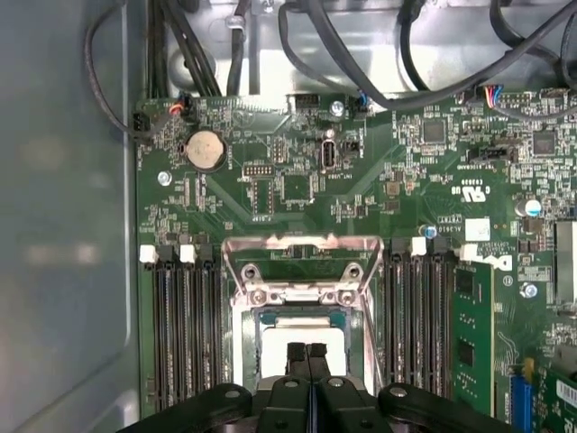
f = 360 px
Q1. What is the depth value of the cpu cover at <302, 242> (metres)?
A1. 0.192 m from the camera.

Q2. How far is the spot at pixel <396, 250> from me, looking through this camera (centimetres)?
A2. That's 18.7 cm.

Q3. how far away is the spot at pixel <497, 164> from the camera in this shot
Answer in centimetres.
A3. Estimated at 18.9 cm.

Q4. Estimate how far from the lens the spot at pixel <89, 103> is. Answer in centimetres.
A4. I'd say 15.7 cm.

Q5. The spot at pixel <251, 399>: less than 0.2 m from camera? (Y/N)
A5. Y

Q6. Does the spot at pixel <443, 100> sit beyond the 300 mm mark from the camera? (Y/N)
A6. N

